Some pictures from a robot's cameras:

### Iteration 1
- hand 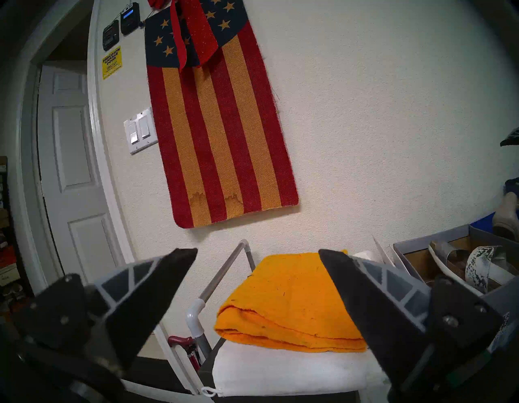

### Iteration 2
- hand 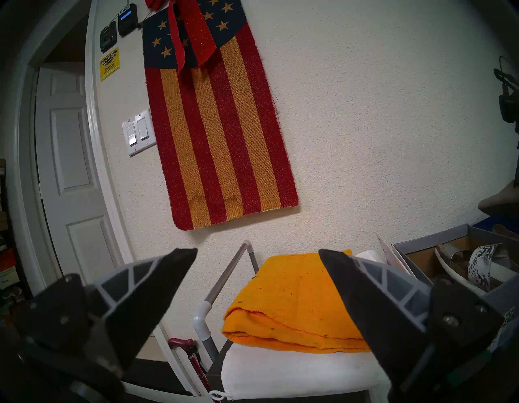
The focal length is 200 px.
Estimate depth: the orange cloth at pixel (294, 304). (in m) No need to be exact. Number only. 0.23
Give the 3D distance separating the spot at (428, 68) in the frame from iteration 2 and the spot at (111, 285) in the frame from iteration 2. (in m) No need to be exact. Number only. 0.69
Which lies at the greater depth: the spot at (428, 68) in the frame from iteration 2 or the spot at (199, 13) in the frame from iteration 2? spot at (199, 13) in the frame from iteration 2
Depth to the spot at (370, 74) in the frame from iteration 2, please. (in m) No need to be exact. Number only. 0.43
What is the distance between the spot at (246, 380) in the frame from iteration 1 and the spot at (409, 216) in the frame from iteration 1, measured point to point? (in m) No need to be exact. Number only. 0.49
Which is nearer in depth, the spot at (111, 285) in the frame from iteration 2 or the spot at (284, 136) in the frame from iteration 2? spot at (111, 285) in the frame from iteration 2
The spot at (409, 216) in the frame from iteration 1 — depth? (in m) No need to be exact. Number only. 0.44
